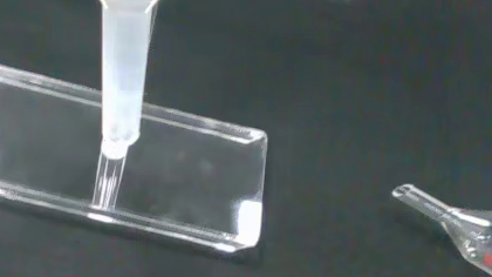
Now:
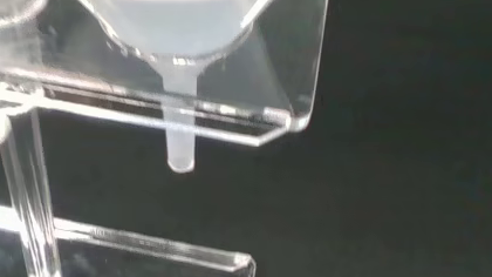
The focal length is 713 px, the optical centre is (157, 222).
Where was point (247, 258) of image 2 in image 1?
[261, 133]
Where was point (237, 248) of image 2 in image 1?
[252, 126]
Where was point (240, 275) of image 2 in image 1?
[254, 146]
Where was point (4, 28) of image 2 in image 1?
out of view
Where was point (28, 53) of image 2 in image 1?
out of view
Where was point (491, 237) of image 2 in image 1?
[434, 129]
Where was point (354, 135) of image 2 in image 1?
[333, 50]
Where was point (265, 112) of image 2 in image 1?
out of view
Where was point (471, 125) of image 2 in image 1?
[419, 48]
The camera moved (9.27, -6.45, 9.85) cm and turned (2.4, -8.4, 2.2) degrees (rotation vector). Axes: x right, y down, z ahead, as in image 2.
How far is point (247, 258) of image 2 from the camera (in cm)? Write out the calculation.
Same point in image 1: (261, 133)
Lens distortion: small
With the camera's turn undone = (261, 133) rotated by (-2.4, 8.4, -2.2) degrees = (367, 155)
Parallax in x = 367 - 247 = 120 px
Pixels from centre = 367 - 157 = 210 px
Depth = (focal length * move right - pixels from centre * move ahead) / parallax = (713 * 9.27 - 210 * 9.85) / 120 = (6609.51 - 2068.5) / 120 = 4541.01 / 120 = 37.8 cm
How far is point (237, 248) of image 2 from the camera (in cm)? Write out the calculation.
Same point in image 1: (252, 126)
Lens distortion: small
With the camera's turn undone = (252, 126) rotated by (-2.4, 8.4, -2.2) degrees = (357, 148)
Parallax in x = 357 - 237 = 120 px
Pixels from centre = 357 - 157 = 200 px
Depth = (focal length * move right - pixels from centre * move ahead) / parallax = (713 * 9.27 - 200 * 9.85) / 120 = (6609.51 - 1970) / 120 = 4639.51 / 120 = 38.7 cm
